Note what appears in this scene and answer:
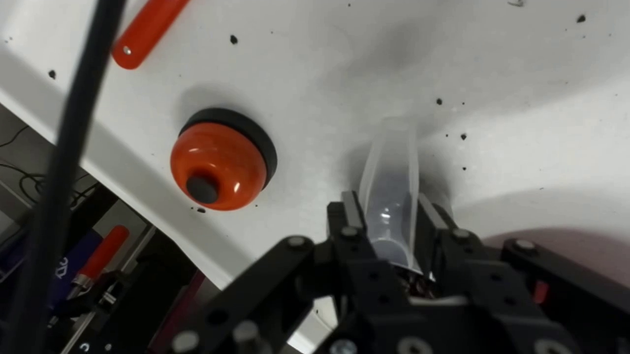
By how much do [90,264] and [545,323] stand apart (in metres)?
0.499

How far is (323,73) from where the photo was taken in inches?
8.16

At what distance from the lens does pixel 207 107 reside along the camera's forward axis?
0.238 meters

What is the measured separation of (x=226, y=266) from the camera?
324mm

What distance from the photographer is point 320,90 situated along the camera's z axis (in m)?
0.214

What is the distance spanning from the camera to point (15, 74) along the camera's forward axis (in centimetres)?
24.5

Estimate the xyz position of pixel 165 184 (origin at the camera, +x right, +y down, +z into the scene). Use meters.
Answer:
(-0.121, 0.006, 0.294)

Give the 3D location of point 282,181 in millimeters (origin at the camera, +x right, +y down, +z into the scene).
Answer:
(-23, 3, 266)

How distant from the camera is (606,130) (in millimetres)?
194

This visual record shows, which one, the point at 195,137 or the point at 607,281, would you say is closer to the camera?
the point at 607,281

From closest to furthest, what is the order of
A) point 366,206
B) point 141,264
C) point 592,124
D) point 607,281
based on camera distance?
1. point 607,281
2. point 366,206
3. point 592,124
4. point 141,264

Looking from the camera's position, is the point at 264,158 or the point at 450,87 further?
the point at 264,158

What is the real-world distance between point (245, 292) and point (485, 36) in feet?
0.541

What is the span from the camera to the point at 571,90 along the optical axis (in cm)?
18.5

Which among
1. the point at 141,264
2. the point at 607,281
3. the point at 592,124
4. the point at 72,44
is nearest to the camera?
the point at 607,281

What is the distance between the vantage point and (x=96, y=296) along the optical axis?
366 millimetres

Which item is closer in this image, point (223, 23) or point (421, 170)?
point (223, 23)

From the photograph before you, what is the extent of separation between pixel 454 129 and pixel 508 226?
8.8 centimetres

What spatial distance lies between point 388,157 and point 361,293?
0.096 metres

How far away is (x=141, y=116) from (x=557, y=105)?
258 millimetres

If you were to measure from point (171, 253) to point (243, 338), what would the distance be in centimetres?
55.2

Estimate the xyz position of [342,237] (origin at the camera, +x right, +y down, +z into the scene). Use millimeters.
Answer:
(10, 21, 127)

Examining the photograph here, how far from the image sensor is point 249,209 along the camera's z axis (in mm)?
293
